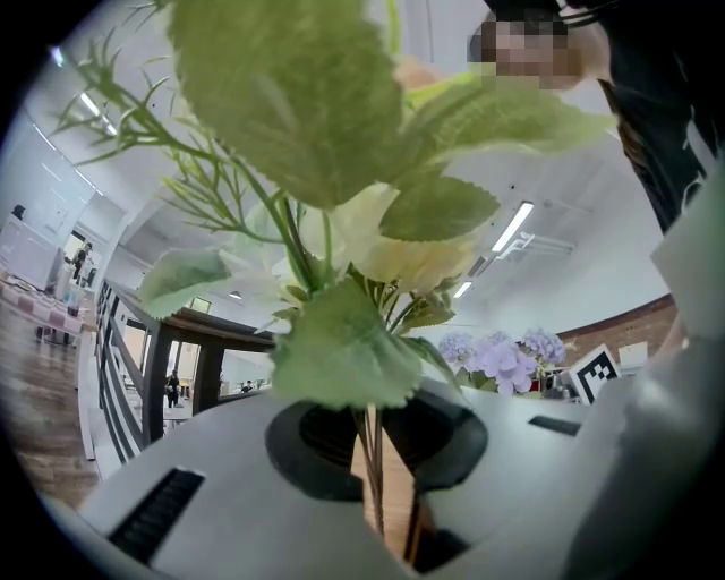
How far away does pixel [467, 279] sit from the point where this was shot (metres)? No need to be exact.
3.6 m.

